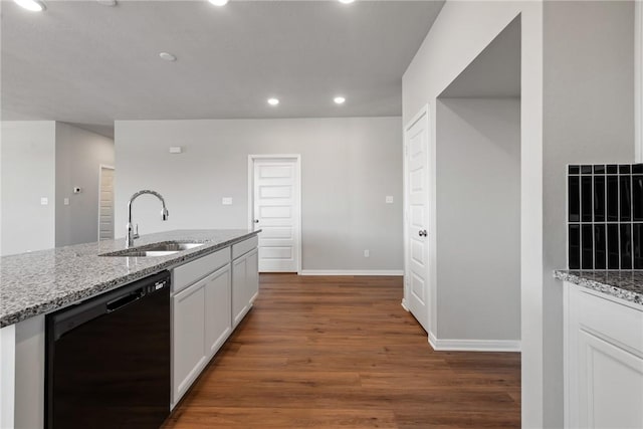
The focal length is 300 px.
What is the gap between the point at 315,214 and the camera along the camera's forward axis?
509cm

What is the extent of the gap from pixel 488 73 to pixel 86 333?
245 centimetres

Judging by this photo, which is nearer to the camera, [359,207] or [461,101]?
[461,101]

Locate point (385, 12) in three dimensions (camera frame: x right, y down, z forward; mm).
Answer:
(498, -1576, 2357)

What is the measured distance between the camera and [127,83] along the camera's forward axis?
372 cm

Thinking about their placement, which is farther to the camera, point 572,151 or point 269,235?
point 269,235

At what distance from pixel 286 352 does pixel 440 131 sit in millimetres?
2119

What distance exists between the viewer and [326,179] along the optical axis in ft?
16.7

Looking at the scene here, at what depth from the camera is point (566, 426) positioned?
1.18m

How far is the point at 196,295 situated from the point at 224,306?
22.0 inches

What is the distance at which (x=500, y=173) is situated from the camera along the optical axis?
2377mm

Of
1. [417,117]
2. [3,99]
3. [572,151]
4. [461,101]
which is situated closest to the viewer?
[572,151]

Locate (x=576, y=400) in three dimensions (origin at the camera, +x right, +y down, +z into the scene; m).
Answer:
(0.96, 0.70, 1.14)

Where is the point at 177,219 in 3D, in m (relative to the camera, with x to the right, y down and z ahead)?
(-2.50, 0.09, 5.25)

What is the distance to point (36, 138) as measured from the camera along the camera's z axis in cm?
536

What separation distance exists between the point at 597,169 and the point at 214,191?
499cm

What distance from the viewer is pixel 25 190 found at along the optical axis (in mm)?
5406

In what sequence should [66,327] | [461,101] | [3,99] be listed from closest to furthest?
[66,327], [461,101], [3,99]

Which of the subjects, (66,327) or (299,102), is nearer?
(66,327)

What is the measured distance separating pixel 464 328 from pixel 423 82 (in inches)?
83.1

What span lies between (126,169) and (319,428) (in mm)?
5373

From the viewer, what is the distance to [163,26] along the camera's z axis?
8.34 feet

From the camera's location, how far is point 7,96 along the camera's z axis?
420 cm
